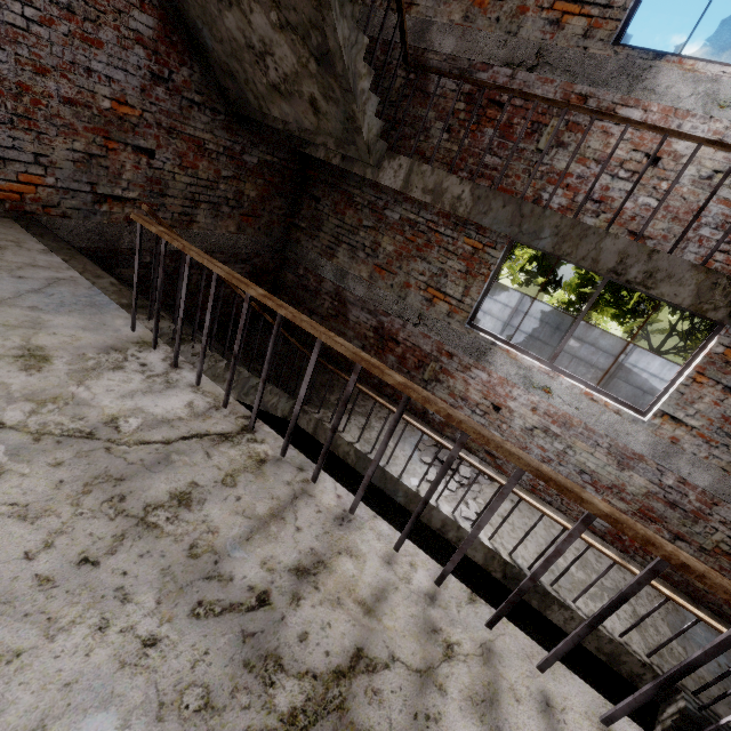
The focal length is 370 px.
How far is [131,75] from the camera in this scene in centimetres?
380

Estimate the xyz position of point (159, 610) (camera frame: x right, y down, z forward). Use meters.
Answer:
(-0.72, 0.85, 1.27)

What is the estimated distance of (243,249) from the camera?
6168 mm

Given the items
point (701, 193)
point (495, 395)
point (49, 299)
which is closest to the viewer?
point (49, 299)

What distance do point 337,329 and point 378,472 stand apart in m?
2.86

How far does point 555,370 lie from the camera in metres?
5.13

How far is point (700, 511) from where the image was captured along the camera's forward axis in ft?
14.9

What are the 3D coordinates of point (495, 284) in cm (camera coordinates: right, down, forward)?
(720, -447, 2030)

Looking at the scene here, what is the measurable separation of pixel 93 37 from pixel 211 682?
5112 mm

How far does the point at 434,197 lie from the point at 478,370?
108 inches

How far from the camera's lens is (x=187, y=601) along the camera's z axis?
133 cm

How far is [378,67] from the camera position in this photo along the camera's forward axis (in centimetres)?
532

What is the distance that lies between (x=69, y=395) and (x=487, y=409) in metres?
5.09

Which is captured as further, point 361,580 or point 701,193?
point 701,193

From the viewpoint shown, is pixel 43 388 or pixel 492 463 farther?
pixel 492 463

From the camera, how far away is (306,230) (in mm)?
6609

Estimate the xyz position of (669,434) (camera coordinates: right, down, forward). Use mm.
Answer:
(3767, 855, 4523)

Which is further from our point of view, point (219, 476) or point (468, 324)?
point (468, 324)

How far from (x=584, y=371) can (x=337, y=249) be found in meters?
17.7

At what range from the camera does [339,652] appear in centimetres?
135

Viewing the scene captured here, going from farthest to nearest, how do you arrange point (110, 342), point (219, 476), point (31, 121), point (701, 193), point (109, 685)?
point (701, 193) → point (31, 121) → point (110, 342) → point (219, 476) → point (109, 685)

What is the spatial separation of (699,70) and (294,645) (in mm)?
5924

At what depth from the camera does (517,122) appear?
460 centimetres
